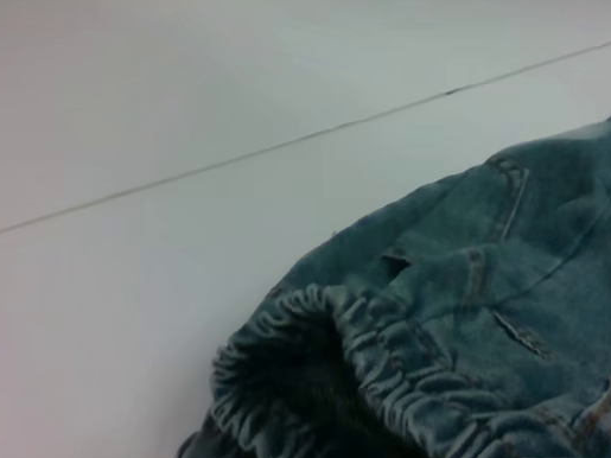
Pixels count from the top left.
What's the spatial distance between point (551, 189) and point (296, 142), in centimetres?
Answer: Straight line: 18.0 cm.
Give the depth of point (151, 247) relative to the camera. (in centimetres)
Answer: Maybe 38.8 cm.
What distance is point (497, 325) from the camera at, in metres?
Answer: Roughly 0.314 m.
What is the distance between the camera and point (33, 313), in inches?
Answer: Point (33, 313) sits about 13.4 in away.
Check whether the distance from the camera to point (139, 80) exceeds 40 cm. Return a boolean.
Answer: true
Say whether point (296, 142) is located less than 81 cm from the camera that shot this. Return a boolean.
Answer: true
